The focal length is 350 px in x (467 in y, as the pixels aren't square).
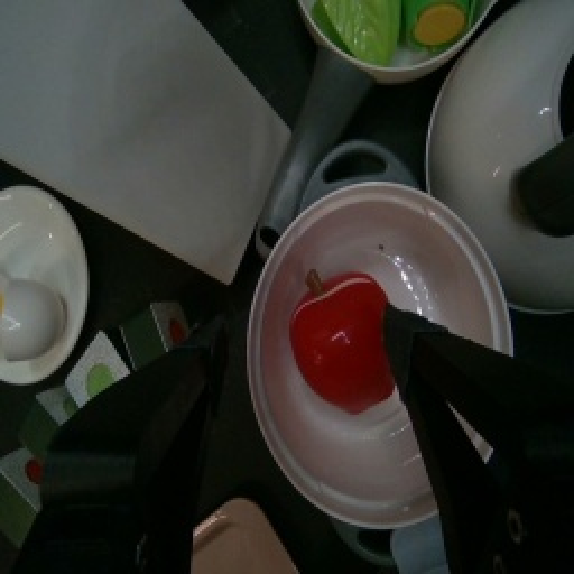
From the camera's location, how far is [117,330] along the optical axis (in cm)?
23.1

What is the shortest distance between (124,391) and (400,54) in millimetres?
195

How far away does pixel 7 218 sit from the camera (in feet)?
0.78

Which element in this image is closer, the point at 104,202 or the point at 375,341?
the point at 104,202

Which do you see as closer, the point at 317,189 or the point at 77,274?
the point at 317,189

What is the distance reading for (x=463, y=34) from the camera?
0.19 metres

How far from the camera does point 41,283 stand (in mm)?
222

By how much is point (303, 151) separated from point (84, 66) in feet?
0.34

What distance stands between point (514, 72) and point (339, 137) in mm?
82

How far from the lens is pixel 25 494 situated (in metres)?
0.20

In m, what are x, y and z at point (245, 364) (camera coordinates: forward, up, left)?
(0.227, -0.038, 0.028)

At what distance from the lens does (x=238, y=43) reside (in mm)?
232

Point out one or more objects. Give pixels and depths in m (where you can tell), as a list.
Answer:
- grey handle (315, 124): 0.188 m
- red fruit (341, 341): 0.165 m
- white kettle (528, 158)
- pale pink pot (458, 288): 0.177 m

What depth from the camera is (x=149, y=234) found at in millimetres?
159

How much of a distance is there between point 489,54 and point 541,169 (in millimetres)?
66

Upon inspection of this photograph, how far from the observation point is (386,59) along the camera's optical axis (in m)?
0.19

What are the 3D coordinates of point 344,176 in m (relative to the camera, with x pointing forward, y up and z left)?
(0.175, 0.041, -0.028)

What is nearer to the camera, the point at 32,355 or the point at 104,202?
the point at 104,202
